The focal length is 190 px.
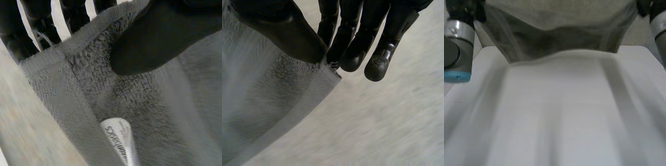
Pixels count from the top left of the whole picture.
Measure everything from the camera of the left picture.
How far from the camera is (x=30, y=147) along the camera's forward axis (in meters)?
0.533

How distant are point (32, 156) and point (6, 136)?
0.103m

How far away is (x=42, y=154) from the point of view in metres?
0.525

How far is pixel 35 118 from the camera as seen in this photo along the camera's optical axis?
21.93 inches

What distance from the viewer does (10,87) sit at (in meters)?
0.590

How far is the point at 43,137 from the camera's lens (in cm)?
54.0

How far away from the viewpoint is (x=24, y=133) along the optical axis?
54.4 centimetres

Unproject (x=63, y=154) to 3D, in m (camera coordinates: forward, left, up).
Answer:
(0.522, 0.136, -0.206)

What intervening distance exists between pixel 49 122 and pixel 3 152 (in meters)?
0.157

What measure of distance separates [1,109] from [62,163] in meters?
0.261

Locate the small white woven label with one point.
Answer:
[122, 141]

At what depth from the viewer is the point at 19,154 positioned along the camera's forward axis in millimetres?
526

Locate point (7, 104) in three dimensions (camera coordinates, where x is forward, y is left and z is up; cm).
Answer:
(57.4, 33.0, -6.7)

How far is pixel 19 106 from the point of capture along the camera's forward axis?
571 mm

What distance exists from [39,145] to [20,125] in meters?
0.086
